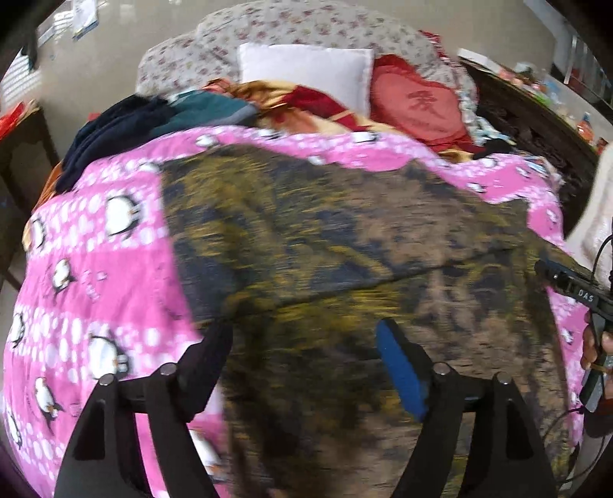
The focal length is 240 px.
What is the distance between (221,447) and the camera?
0.362ft

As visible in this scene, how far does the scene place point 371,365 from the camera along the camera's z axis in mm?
152

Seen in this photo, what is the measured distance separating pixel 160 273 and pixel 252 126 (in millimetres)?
400

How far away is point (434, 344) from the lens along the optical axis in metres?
0.163

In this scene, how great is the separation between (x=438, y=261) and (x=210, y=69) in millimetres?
789

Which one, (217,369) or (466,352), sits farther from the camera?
(466,352)

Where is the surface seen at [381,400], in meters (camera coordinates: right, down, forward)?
(0.055, 0.102, 0.139)

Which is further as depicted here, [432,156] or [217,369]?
[432,156]

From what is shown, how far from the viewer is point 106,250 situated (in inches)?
6.80

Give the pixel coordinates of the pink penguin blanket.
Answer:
(96, 268)

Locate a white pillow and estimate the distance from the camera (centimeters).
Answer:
(307, 73), 49.7 centimeters

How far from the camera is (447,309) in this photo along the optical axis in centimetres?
17.5

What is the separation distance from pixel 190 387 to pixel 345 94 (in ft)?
2.320

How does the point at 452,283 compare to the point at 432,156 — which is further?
the point at 432,156

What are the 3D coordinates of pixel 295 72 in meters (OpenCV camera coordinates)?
(-0.026, -0.505, 0.495)

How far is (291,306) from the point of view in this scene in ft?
0.544

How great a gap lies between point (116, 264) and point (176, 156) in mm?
193

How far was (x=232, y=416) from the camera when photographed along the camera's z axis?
0.377 feet

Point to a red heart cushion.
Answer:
(418, 107)

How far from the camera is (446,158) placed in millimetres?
545
